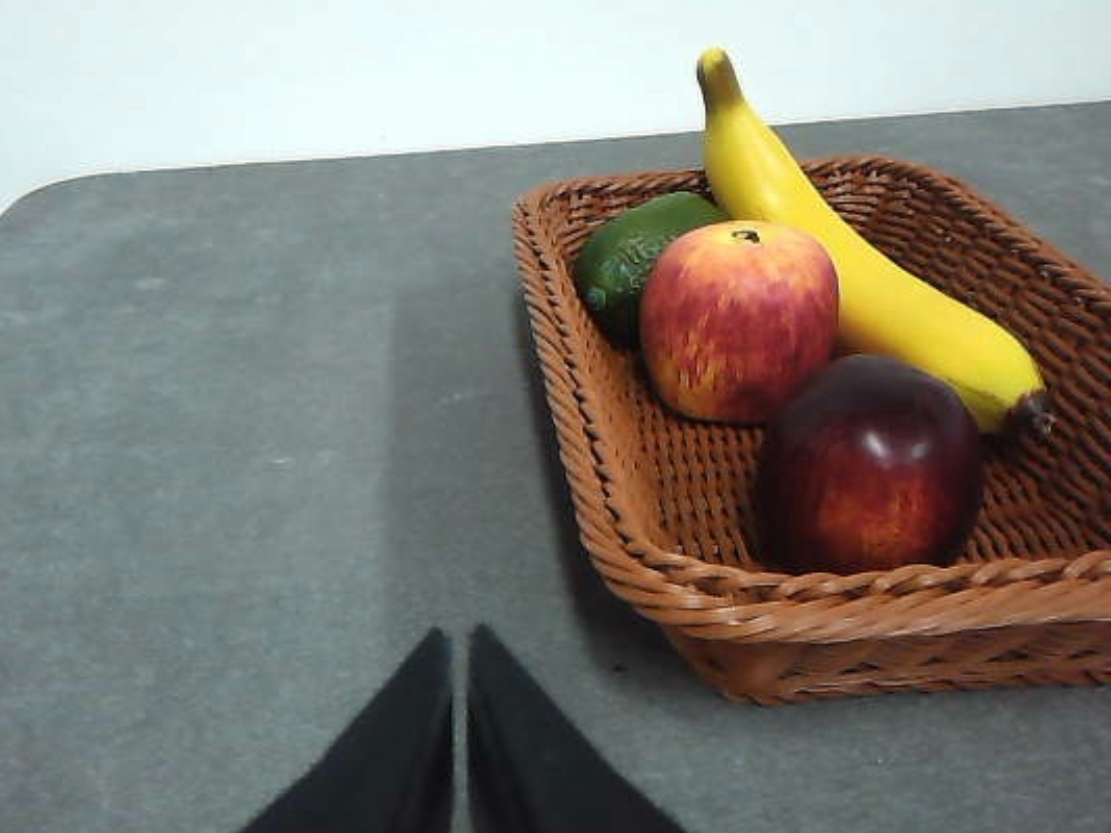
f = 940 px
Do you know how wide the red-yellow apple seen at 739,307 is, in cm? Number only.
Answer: 7
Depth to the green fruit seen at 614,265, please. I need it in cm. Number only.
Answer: 38
